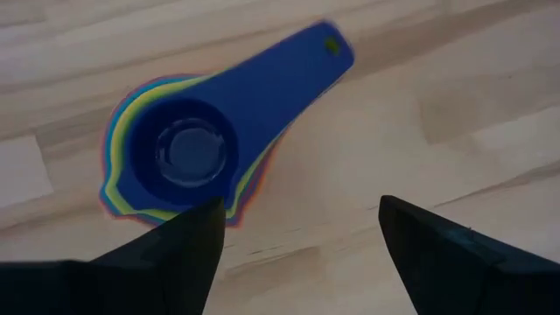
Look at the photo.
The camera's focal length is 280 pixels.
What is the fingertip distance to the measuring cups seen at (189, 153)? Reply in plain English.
0.070 m.

